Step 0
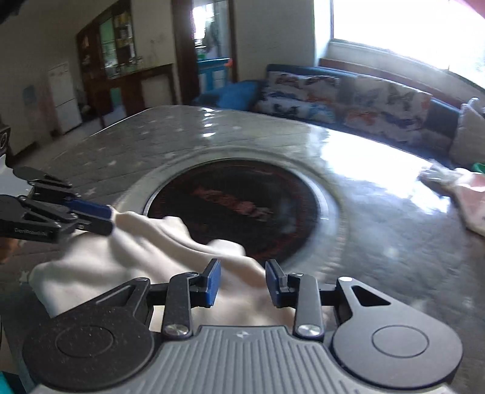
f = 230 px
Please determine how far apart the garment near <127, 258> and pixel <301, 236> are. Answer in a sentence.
A string stretched from the garment near <127, 258> to pixel <301, 236> would measure 7.1 inches.
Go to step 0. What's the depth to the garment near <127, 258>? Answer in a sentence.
The range from the camera to the garment near <127, 258> is 7.5 inches.
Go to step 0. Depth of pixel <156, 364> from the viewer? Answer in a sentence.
Looking through the camera, pixel <156, 364> is about 1.5 inches away.
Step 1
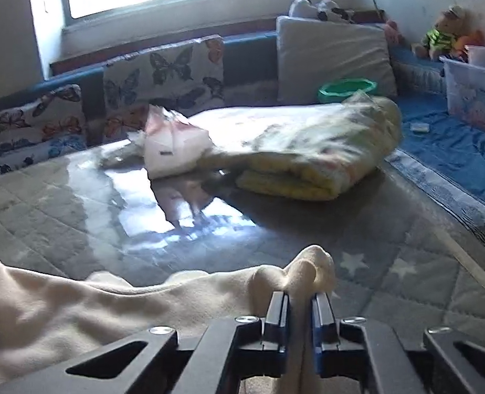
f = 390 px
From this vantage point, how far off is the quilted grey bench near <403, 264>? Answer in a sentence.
The z-distance from the camera to the quilted grey bench near <403, 264> is 10.2 inches.
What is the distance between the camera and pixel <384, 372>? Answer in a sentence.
From where the picture was taken, pixel <384, 372> is about 2.6 inches away.
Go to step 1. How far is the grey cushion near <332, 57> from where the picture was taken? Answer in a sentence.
Seen from the camera, the grey cushion near <332, 57> lies at a depth of 71.7 inches.
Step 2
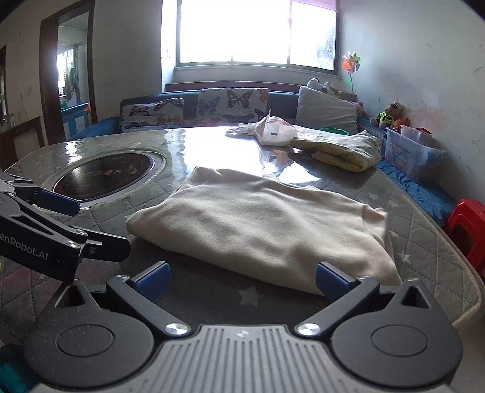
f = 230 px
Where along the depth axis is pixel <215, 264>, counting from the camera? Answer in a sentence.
Along the camera's viewing axis, pixel <215, 264> is 7.7 inches out.
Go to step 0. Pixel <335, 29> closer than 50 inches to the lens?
No
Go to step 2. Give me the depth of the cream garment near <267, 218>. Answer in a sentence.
Measured from the camera, the cream garment near <267, 218> is 9.1 inches away.
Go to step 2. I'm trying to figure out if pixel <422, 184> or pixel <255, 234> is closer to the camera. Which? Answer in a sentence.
Between pixel <422, 184> and pixel <255, 234>, the one closer to the camera is pixel <255, 234>.
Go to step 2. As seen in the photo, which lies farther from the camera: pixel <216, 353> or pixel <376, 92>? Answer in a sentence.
Of pixel <216, 353> and pixel <376, 92>, the more distant from the viewpoint is pixel <376, 92>.
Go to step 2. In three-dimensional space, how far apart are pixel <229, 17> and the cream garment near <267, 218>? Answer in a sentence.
The distance of pixel <229, 17> from the cream garment near <267, 218> is about 118.2 inches.
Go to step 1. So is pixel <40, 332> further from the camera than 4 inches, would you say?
Yes
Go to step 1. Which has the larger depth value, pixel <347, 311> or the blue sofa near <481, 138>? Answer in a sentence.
Comparing how far pixel <347, 311> and the blue sofa near <481, 138> are from the camera, the farther is the blue sofa near <481, 138>.
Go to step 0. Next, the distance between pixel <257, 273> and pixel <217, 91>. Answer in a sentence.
The 3D distance between pixel <257, 273> and pixel <217, 91> comes to 60.3 inches.
